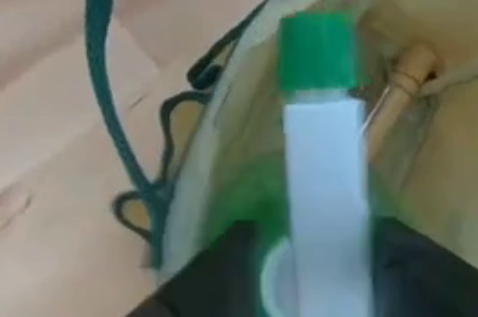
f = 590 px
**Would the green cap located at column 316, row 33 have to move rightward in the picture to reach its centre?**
No.

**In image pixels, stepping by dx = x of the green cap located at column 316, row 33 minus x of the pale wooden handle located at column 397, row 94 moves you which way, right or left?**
Left.

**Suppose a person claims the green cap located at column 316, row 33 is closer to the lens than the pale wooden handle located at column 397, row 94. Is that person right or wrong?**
Right.

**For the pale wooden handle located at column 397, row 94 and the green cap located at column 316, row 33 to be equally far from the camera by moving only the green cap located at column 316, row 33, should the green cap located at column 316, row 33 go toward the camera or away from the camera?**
Away from the camera.

